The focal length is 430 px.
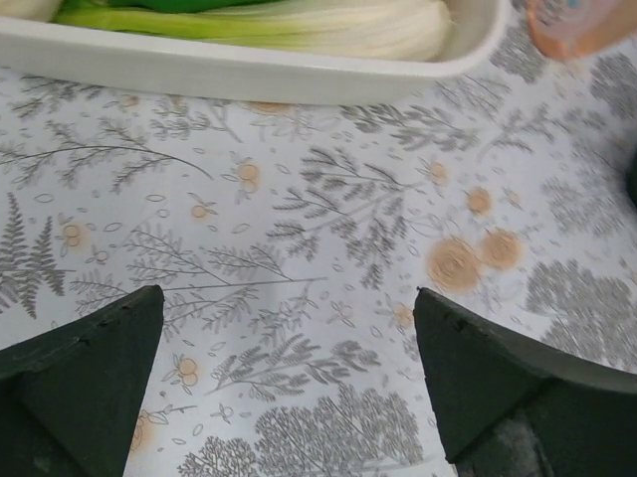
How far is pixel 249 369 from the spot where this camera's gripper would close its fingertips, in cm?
13.3

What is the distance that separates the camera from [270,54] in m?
0.22

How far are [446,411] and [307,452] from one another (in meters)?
0.17

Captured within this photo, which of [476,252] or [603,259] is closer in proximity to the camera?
[476,252]

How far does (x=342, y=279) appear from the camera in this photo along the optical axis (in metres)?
0.29

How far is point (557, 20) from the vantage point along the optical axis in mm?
339

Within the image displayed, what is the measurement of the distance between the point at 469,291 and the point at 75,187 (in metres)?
0.27

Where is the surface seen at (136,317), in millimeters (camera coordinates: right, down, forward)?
(-53, 23, 121)

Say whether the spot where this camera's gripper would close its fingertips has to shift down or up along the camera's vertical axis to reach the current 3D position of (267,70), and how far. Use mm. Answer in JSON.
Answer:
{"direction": "up", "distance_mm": 111}

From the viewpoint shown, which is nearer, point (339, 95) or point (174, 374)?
point (174, 374)

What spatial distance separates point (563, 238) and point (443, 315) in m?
0.26

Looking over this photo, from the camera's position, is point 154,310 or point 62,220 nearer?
point 154,310

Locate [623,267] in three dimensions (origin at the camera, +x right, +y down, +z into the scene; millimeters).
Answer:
(235, 23, 343)

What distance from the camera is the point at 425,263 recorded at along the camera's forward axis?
304 mm

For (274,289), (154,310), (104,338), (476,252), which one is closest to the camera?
(104,338)

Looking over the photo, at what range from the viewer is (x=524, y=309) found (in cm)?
31.5

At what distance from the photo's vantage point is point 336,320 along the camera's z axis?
11.08 inches

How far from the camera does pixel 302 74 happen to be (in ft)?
0.78

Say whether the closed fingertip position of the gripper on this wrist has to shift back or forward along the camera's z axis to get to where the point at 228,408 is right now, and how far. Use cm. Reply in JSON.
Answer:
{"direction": "forward", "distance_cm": 10.6}

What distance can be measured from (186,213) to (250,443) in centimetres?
14.8

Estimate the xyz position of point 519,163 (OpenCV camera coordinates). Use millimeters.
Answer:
(154, -58, 340)

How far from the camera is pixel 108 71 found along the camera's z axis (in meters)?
0.24

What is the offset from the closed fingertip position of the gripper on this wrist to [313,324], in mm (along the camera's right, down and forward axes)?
(8, 35, 129)

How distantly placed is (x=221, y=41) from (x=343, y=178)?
0.12m

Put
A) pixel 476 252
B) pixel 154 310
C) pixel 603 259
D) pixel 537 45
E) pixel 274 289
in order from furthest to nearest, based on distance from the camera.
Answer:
pixel 537 45 > pixel 603 259 > pixel 476 252 > pixel 274 289 > pixel 154 310

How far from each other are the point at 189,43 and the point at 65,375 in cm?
17.7

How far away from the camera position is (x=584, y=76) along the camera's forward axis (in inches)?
14.68
